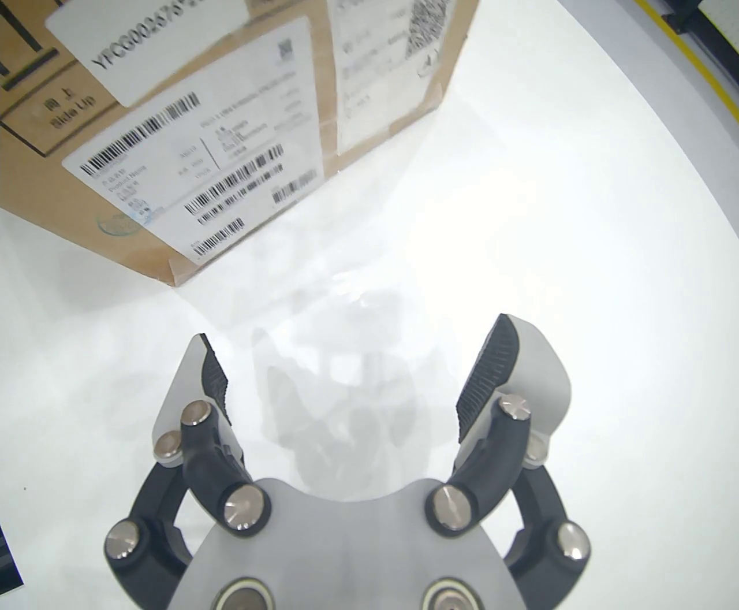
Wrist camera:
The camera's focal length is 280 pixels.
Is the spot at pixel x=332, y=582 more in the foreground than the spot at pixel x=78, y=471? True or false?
true
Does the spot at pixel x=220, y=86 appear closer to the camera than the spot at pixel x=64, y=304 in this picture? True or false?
true
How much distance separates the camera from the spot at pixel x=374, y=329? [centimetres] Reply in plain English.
From the lens, the spot at pixel x=374, y=329 is about 18.2 cm away.
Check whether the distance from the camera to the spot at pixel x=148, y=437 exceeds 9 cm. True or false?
true
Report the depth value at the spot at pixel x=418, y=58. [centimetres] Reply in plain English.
In this image, the depth of the spot at pixel x=418, y=58 is roughly 14.9 cm.
